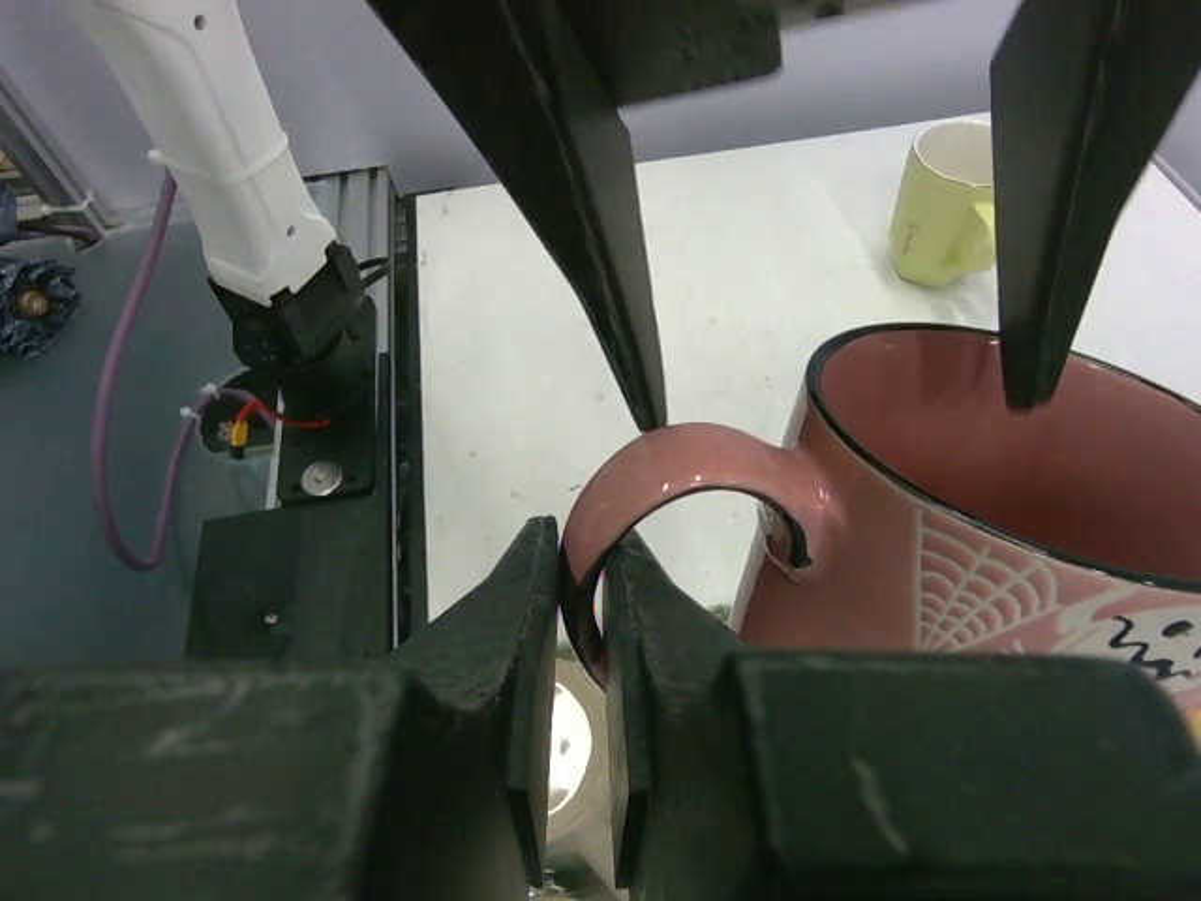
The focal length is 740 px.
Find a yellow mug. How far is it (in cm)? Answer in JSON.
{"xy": [948, 198], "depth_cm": 53.4}
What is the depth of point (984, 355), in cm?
16.7
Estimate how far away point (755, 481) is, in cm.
12.0
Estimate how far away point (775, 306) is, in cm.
61.6
